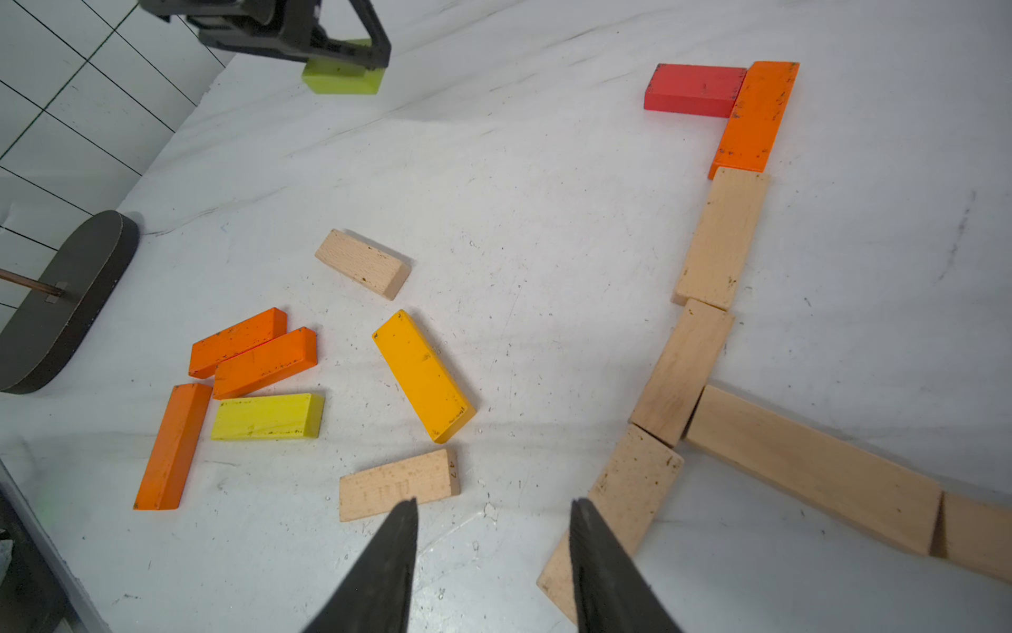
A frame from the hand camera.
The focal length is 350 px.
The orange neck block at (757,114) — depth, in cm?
The orange neck block at (757,114) sits about 23.5 cm away.
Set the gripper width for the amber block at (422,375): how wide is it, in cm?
I'd say 3.0 cm.
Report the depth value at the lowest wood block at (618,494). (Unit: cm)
It's 17.7 cm away.
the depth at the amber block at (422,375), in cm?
Maybe 23.4 cm.
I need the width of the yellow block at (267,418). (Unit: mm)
Close to 30 mm.
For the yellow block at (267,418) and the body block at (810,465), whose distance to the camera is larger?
The yellow block is the farther one.
